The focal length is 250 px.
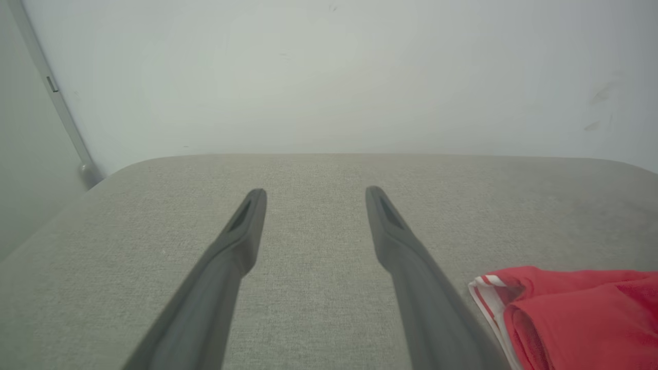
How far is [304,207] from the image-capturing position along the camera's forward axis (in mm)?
325

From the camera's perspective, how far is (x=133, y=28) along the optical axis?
1.723 feet

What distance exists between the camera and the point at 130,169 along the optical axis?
43.9cm

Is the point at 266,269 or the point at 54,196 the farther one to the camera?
the point at 54,196

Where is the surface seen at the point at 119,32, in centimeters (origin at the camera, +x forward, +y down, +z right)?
(52.8, -31.6, -46.4)

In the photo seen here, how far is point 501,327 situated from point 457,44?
0.585m

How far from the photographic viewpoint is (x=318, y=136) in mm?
671

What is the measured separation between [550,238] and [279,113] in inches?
22.38

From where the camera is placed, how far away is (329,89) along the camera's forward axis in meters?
0.609

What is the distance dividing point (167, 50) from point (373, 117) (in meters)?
0.506

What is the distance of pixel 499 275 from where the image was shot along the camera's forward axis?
0.205 meters

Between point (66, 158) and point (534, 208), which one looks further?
point (66, 158)

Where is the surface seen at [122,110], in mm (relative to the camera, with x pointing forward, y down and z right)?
(619, -168, -527)

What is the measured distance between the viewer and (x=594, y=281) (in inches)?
9.08

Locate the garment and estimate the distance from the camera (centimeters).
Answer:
(580, 308), 18.1 centimeters

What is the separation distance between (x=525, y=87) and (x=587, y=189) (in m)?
0.354

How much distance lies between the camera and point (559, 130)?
68.8 cm

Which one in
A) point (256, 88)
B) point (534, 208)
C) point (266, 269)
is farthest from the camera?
point (256, 88)
